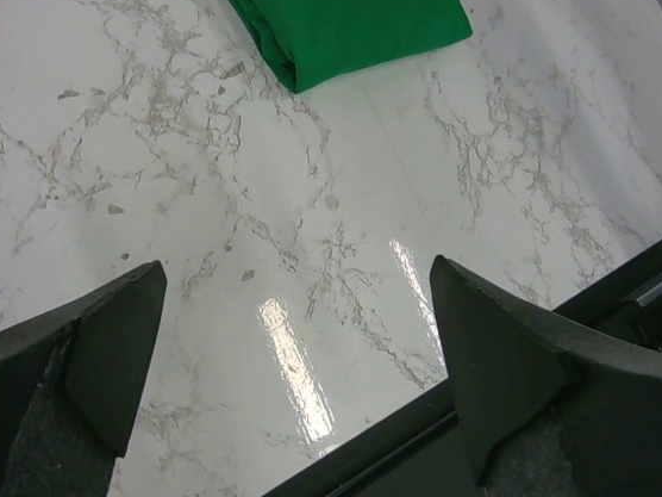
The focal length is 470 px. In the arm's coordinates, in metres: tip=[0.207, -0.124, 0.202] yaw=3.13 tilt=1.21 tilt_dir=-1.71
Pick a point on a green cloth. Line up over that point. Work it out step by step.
Green cloth: at (332, 1)
Spot straight below the gripper: (207, 319)
Offset right in the image ~ 0.080 m
Offset up in the image ~ 0.255 m
Image right, in the arm's axes = (cos(yaw), sin(yaw)) = (cos(3.13), sin(3.13)) = (-1.000, 0.012)
Image up, in the arm's axes = (-sin(yaw), cos(yaw)) = (-0.012, -1.000)
Move = offset right * image right + offset up * image up = 0.080 * (-1.000, 0.012) + 0.255 * (-0.012, -1.000) = (-0.083, -0.254) m
Goal = tip + move = (0.207, -0.124) + (-0.083, -0.254) = (0.124, -0.378) m
Length of the move = sqrt((-0.083)**2 + (-0.254)**2) = 0.267 m
Lined up before the move (within 0.02 m)? 0.267 >= 0.02, so no
